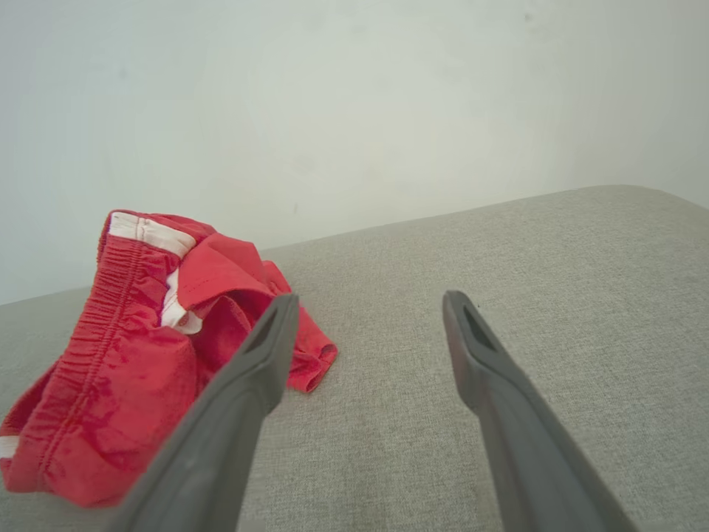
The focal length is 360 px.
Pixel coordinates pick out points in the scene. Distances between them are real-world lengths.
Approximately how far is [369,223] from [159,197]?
1.169ft

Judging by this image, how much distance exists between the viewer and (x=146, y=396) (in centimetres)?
18.3

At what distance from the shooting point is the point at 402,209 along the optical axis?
2.061 feet

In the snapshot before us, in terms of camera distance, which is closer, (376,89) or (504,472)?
(504,472)

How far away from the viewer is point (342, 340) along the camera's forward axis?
0.264 m

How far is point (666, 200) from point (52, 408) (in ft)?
1.790

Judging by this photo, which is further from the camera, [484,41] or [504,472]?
[484,41]

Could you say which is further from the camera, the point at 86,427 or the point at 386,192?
the point at 386,192

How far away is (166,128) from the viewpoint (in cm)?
59.5

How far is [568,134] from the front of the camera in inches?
22.05

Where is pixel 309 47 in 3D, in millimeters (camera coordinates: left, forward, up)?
(63, 540, 309)

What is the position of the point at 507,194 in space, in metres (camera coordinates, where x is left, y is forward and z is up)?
(-0.260, 0.605, 0.121)

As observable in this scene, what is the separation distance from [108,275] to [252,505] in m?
0.147

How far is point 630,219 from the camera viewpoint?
1.101 ft

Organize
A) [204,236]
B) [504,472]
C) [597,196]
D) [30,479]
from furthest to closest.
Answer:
[597,196], [204,236], [30,479], [504,472]

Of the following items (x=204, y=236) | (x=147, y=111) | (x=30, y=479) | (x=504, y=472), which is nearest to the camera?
(x=504, y=472)

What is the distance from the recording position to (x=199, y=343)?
0.719 feet

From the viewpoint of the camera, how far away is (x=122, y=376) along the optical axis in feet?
0.603

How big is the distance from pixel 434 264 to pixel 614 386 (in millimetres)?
177

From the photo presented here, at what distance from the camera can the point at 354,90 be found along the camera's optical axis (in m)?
0.560

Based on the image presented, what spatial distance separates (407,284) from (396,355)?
86 millimetres

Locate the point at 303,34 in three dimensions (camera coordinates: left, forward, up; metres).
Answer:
(0.070, 0.534, 0.323)

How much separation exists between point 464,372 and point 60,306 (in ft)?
1.756
